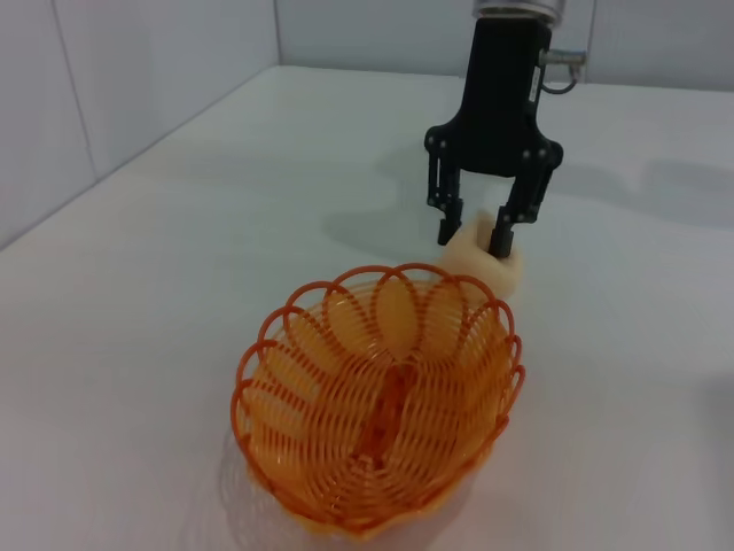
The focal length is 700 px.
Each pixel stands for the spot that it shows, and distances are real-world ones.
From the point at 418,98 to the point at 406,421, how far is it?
0.57 m

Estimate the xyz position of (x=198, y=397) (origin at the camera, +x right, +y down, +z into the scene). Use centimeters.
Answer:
(-9.6, 7.1, 41.9)

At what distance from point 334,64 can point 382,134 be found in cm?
27.6

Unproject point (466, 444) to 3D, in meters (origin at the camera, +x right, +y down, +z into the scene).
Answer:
(0.056, 0.087, 0.365)

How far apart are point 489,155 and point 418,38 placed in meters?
0.56

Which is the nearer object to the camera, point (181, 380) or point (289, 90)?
point (181, 380)

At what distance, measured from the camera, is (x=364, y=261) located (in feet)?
1.79

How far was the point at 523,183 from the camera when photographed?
43.6 cm

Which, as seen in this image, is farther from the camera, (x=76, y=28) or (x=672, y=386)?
(x=76, y=28)

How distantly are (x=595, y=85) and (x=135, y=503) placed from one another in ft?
2.52

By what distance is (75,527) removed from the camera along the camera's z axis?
1.130 ft

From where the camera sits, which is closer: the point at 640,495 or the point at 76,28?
the point at 640,495

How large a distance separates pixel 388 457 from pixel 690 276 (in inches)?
11.56

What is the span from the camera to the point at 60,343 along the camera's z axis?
0.47 m

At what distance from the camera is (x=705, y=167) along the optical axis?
0.68 m

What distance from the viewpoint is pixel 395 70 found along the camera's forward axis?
970mm

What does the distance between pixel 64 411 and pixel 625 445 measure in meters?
0.32

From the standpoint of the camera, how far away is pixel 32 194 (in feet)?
1.93

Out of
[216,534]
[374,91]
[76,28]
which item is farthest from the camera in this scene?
[374,91]

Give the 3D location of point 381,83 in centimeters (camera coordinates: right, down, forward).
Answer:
(2.9, -25.6, 91.9)

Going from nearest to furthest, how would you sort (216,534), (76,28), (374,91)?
(216,534) → (76,28) → (374,91)

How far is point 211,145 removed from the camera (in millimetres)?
744

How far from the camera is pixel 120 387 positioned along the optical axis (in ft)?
1.41
